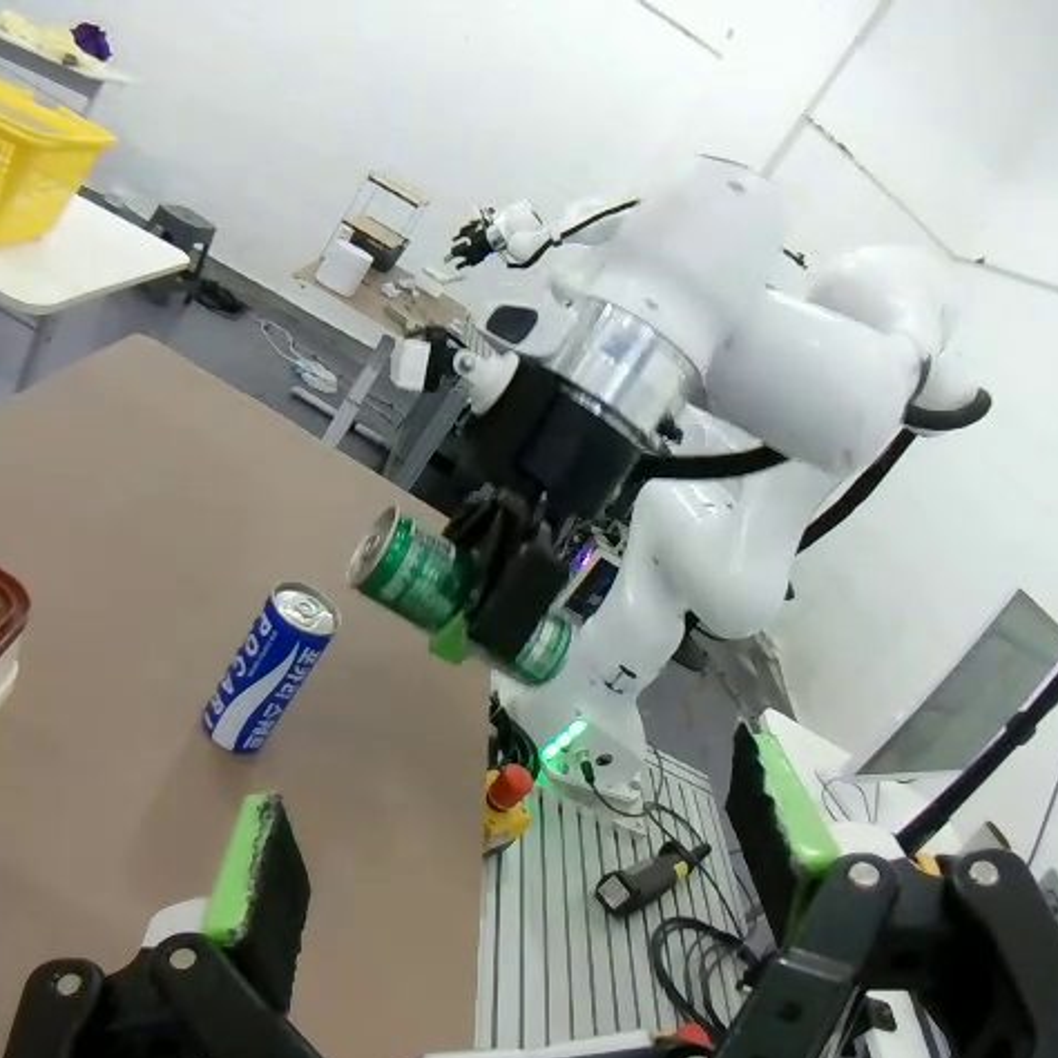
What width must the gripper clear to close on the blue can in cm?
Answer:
4.9 cm
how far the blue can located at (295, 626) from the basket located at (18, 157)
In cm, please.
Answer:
83.4 cm
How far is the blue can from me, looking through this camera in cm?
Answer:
51.5 cm
